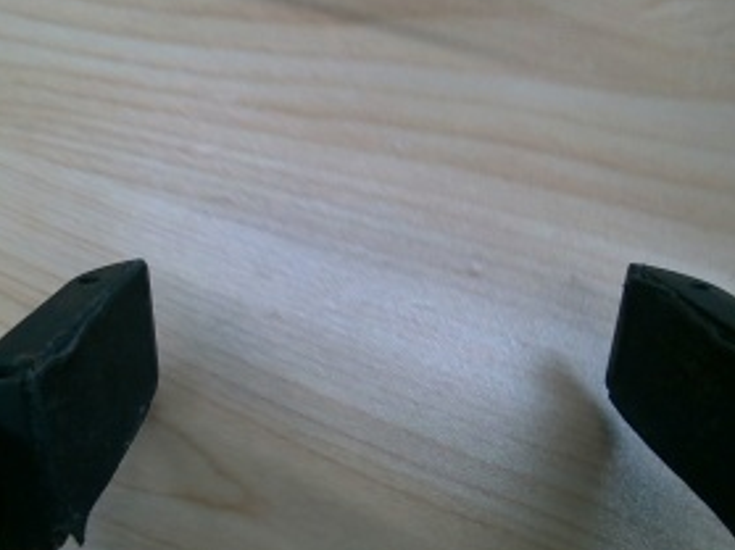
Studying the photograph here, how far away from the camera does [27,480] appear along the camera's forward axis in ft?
0.200

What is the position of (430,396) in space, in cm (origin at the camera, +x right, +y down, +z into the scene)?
(1.1, 2.2, 10.6)

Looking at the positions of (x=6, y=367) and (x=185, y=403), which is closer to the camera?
(x=6, y=367)

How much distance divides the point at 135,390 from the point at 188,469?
0.020 m

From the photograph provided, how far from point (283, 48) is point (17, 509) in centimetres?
11.8

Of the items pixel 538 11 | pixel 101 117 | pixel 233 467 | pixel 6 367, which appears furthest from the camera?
pixel 538 11

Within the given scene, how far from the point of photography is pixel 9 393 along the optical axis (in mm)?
58

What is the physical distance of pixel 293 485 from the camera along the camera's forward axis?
3.83 inches

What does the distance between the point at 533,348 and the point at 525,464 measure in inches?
0.86

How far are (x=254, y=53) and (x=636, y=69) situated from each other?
0.096 metres

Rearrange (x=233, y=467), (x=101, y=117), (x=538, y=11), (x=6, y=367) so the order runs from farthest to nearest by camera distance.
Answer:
(x=538, y=11), (x=101, y=117), (x=233, y=467), (x=6, y=367)

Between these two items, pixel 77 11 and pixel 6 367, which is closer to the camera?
pixel 6 367

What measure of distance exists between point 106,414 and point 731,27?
17.5 centimetres

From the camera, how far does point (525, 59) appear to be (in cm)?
14.6

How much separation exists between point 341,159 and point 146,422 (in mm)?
69

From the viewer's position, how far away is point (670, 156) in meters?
0.135

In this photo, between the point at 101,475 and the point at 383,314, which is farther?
the point at 383,314

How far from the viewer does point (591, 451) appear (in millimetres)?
103

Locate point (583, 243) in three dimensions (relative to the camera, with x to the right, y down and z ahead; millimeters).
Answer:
(45, -7, 123)

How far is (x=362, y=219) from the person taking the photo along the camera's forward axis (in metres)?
0.122

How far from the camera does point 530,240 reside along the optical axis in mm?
122

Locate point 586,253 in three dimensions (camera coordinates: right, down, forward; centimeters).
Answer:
(4.5, -0.4, 12.2)

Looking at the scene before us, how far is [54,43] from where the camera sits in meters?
0.140
